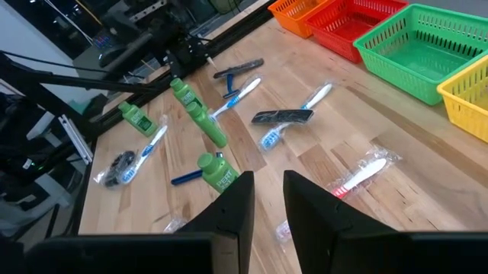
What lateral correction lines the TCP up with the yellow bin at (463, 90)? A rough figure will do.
23 cm right
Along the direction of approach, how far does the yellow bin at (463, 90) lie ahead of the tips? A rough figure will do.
approximately 19 cm
